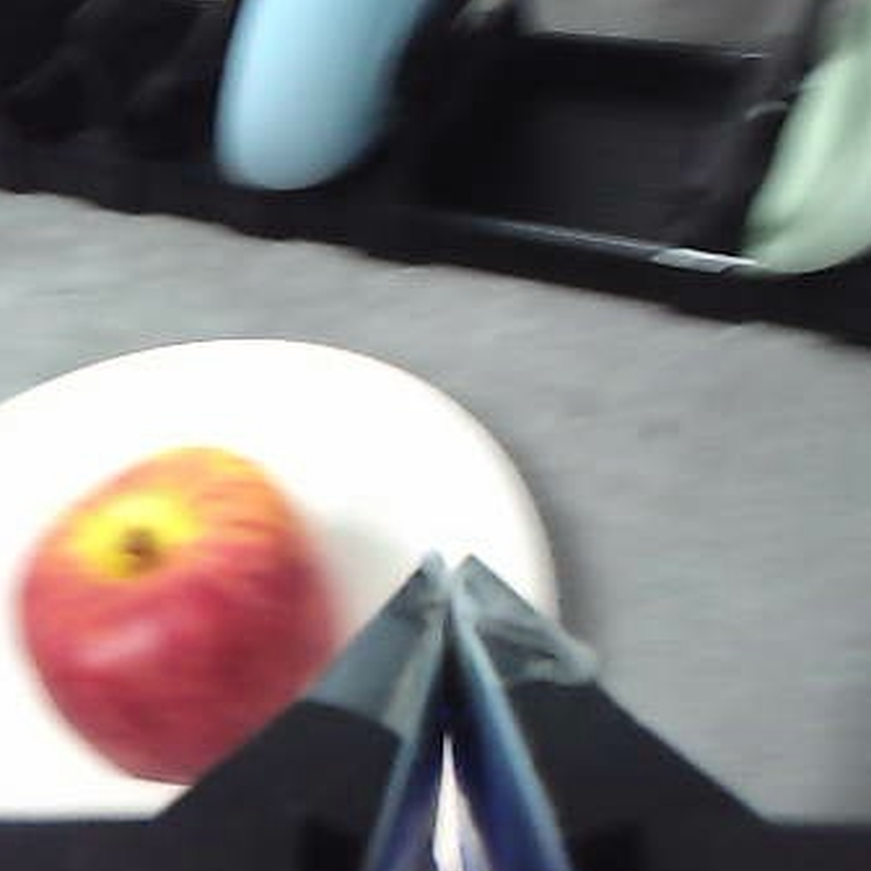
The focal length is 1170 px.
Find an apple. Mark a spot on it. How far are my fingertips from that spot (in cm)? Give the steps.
Where the fingertips would meet: at (449, 593), depth ≈ 13.4 cm
Apple: at (180, 618), depth ≈ 23.9 cm
Ahead = object depth − fingertip depth = 23.9 − 13.4 = 10.5 cm
Right of the fingertips ≈ -5.5 cm
Down from the fingertips ≈ 2.5 cm
Straight-line distance = √(ahead² + right² + down²) = √(10.5² + (-5.5)² + 2.5²) = 12.1 cm
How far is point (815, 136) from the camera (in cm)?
37.8
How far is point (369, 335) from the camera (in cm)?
37.5
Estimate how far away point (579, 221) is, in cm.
38.8
